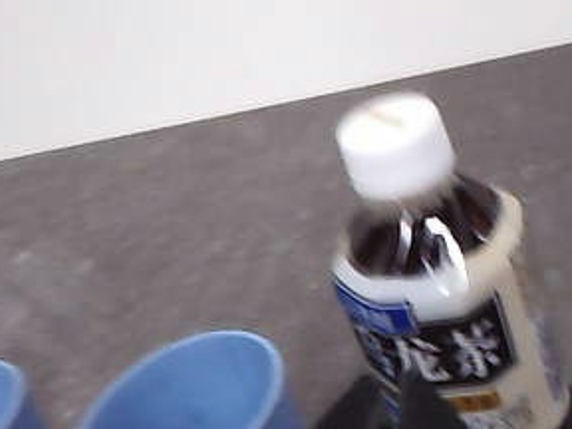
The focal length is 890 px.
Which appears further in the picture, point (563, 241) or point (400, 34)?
point (400, 34)

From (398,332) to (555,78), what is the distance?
0.501m

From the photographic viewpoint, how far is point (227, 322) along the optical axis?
57.8cm

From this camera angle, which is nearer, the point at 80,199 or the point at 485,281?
the point at 485,281

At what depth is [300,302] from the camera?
56.8cm

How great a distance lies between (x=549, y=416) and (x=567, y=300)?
209 mm

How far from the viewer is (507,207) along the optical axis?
26.8 centimetres

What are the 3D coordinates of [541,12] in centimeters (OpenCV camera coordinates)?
(21.2, -16.8, 72.3)

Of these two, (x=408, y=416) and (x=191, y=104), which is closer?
(x=408, y=416)

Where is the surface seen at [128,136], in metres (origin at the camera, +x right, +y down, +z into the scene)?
(-0.153, -0.077, 0.898)

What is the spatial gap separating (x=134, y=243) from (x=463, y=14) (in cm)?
32.9

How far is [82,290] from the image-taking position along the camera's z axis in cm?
67.7

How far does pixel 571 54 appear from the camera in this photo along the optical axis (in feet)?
2.366

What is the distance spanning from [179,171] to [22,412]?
0.416 metres

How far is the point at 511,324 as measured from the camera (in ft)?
0.846

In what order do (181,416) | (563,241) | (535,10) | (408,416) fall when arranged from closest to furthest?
(408,416)
(181,416)
(563,241)
(535,10)

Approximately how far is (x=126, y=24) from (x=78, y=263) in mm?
236

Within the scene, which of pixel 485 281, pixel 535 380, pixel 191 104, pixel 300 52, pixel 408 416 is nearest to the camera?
pixel 408 416

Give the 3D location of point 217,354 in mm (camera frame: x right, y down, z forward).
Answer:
(-28, 58, 375)

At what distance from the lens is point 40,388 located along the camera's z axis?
591mm

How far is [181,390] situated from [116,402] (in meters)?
0.027

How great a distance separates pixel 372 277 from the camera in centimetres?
25.3

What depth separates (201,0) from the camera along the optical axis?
31.22 inches
